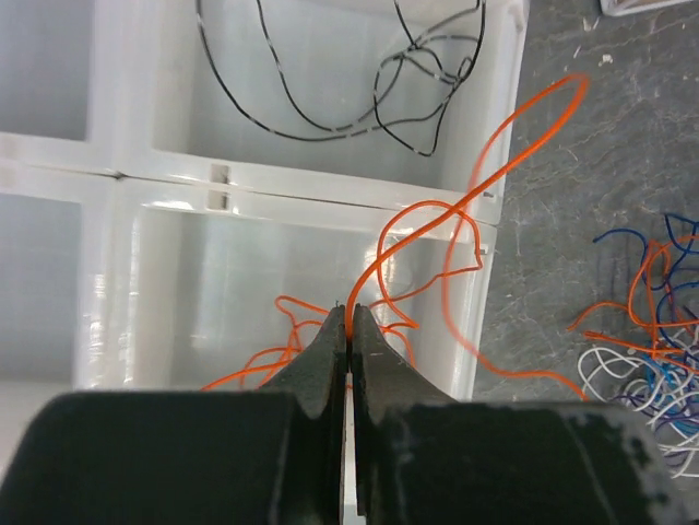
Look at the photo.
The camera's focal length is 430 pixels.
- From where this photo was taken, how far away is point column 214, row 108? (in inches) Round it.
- about 9 inches
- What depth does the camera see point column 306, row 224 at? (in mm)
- about 168 millimeters
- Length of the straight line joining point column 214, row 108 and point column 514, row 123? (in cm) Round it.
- about 18 centimeters
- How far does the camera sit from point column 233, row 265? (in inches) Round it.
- about 9 inches
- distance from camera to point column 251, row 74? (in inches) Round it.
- about 9 inches
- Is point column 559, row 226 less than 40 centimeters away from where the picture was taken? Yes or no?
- yes
